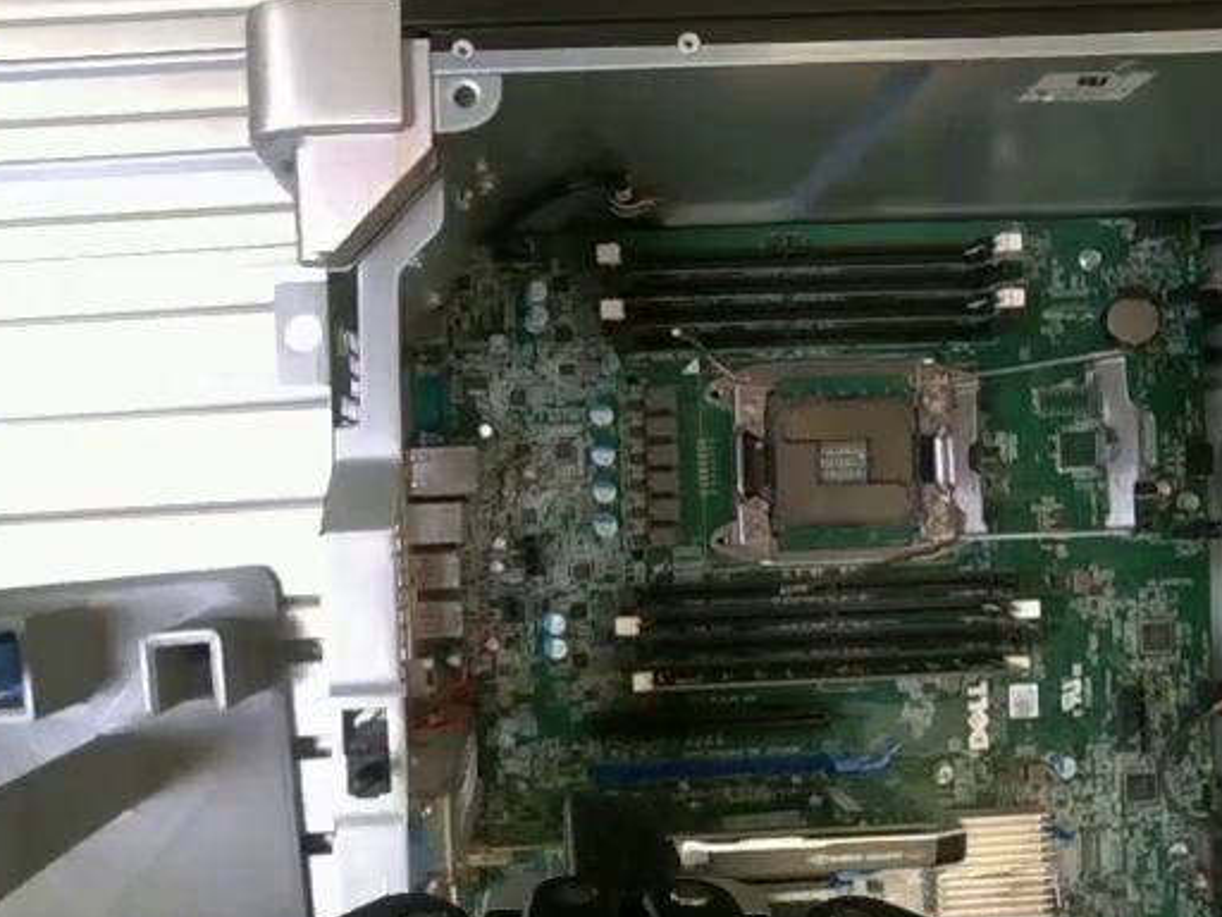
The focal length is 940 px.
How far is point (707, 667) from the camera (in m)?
0.347
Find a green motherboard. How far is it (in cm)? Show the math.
Position in the image: (831, 550)
Edge pixels: (460, 619), (1209, 608)
Size in pixels = √((1209 − 460)² + (619 − 608)²) = 749 px
Real size ≈ 29.0 cm
Distance from the camera = focal length × real size / size in pixels = 940 × 29.0 / 749 = 36.4 cm
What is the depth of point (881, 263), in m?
0.352
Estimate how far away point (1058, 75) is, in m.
0.237
